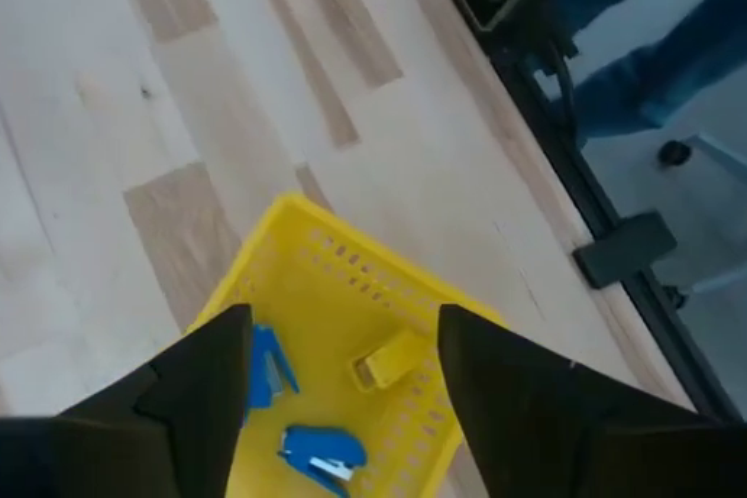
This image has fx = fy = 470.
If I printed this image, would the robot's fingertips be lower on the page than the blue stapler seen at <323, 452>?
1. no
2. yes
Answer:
1.
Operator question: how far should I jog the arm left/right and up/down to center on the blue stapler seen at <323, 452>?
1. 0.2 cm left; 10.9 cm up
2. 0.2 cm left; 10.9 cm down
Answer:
2.
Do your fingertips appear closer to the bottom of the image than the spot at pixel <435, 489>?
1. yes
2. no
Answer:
2.
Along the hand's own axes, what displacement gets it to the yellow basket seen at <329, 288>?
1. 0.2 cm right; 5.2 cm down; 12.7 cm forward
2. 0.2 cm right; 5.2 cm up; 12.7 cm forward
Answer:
1.
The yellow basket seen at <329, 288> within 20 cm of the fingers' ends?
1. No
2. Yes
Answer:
2.
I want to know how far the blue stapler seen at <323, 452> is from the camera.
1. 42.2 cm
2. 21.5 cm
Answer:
2.
